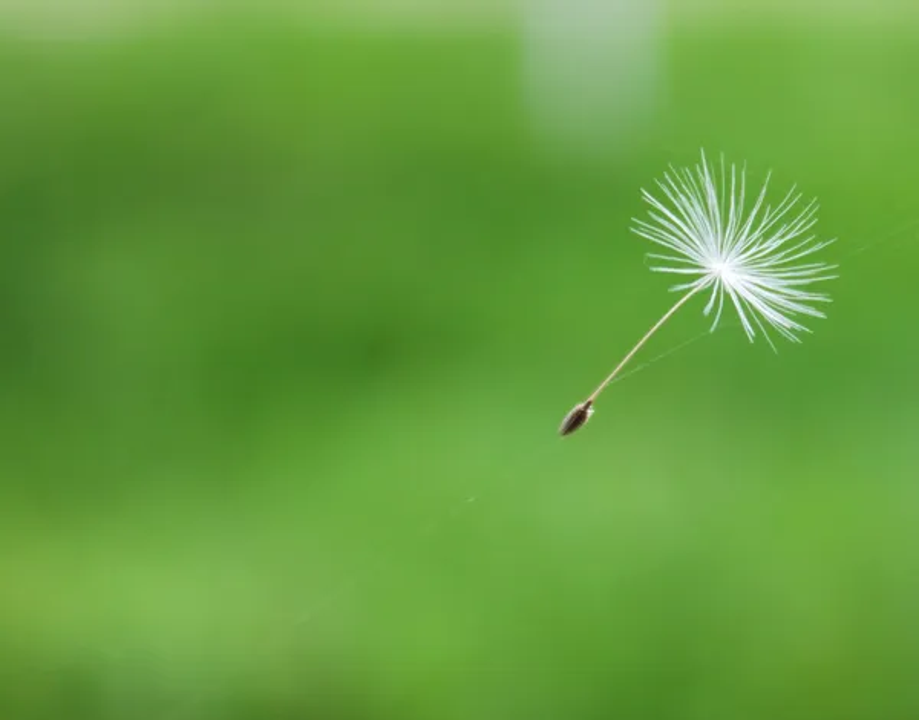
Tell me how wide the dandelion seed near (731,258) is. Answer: 1.3 cm
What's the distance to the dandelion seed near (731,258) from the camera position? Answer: 11.4 cm
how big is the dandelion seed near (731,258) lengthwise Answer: 2.1 cm
